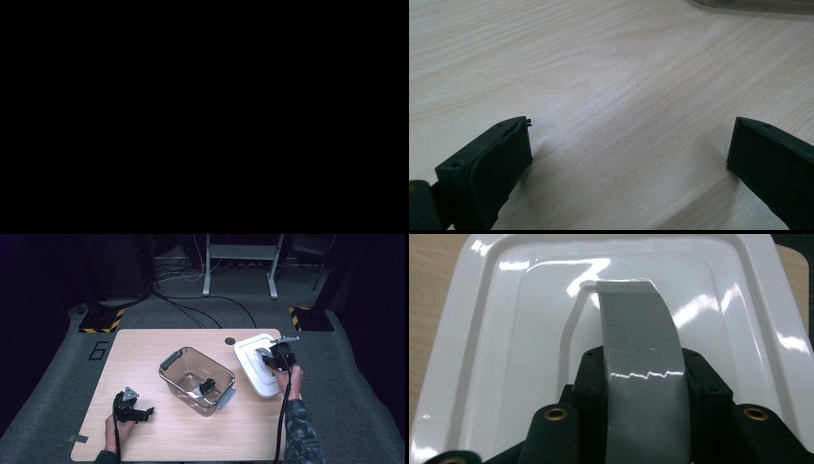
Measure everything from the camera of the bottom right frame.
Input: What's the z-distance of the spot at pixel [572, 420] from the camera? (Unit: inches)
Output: 2.6 in.
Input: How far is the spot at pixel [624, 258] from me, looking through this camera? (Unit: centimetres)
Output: 16.5 cm.
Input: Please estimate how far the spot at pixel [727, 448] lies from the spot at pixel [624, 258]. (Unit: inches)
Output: 4.9 in.
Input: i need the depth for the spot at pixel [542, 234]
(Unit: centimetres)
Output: 16.9 cm.
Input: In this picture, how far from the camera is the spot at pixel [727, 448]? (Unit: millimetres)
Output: 70 mm.
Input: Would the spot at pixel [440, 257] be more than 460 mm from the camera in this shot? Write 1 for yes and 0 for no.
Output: 0
